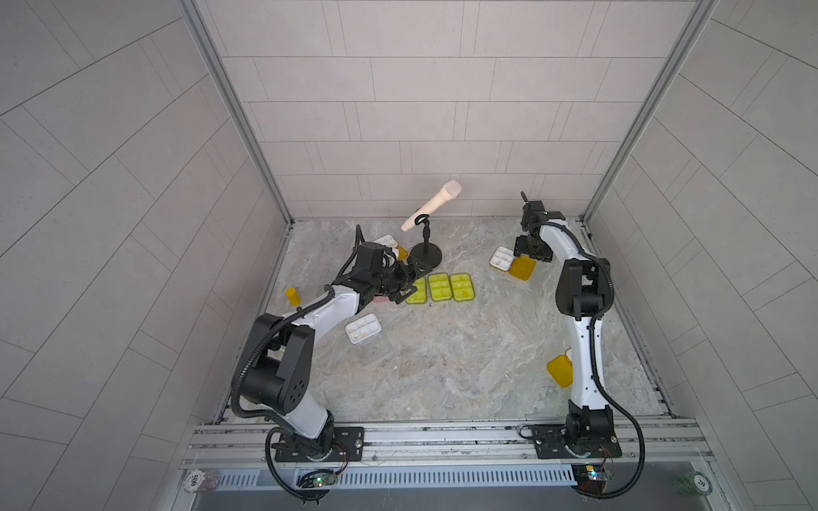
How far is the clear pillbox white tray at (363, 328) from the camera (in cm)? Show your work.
Edges: (345, 335), (381, 320)
True size ≈ 10.8 cm
Size in the image = √((381 − 345)² + (335 − 320)²) = 39 px
Focal length ≈ 310 px
Distance = focal length × true size ÷ size in the image = 310 × 10.8 ÷ 39 = 85.8 cm
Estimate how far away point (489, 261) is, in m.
1.095
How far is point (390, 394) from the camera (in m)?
0.818
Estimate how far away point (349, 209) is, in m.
1.237
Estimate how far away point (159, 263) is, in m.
0.676
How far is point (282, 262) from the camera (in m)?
1.086
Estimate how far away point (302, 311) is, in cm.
51.2
